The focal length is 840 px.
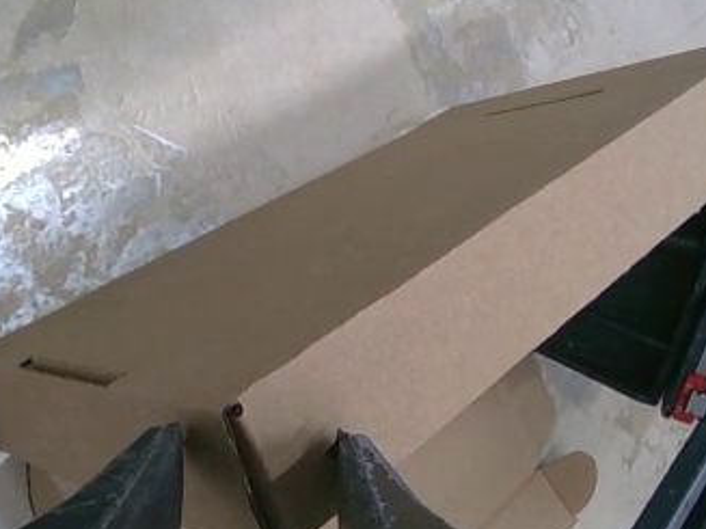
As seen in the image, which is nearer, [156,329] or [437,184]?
[156,329]

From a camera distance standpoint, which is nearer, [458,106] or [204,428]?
[204,428]

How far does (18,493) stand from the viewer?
0.236m

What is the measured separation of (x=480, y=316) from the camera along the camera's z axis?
17.9 centimetres

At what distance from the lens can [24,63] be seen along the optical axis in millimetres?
259

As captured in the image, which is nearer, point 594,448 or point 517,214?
point 517,214

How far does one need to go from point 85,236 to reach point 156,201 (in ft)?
0.094

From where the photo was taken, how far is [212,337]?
0.176 m

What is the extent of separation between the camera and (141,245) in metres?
0.275

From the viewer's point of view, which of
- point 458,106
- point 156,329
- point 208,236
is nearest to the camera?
point 156,329

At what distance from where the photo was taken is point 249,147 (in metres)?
0.309

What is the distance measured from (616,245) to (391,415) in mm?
85

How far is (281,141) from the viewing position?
31.9cm

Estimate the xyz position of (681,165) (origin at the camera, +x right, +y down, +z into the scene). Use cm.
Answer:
(9.0, -2.7, 23.7)

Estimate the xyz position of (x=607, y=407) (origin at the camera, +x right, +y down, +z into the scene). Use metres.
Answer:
(0.127, 0.072, 0.427)

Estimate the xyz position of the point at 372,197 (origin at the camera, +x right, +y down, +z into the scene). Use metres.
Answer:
(0.005, -0.020, 0.254)

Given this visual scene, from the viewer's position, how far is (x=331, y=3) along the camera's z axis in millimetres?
347

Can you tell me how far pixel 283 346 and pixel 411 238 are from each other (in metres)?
0.053

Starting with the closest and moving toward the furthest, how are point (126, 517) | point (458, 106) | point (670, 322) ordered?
point (126, 517), point (670, 322), point (458, 106)

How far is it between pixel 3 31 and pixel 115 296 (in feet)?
0.296

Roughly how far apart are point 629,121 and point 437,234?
0.076m

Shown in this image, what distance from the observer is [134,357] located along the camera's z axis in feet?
0.599

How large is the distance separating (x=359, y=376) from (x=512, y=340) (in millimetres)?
44
